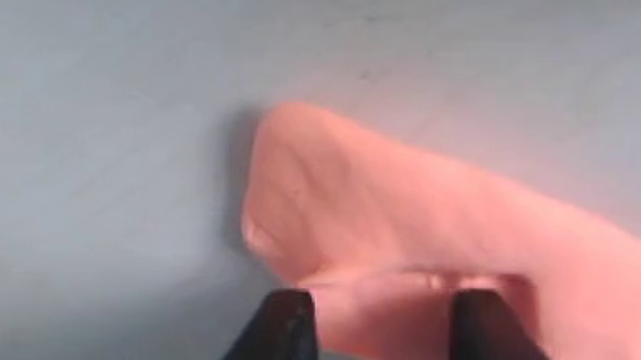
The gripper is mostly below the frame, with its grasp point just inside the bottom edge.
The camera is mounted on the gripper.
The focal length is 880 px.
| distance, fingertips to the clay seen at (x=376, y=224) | 0.018m. |
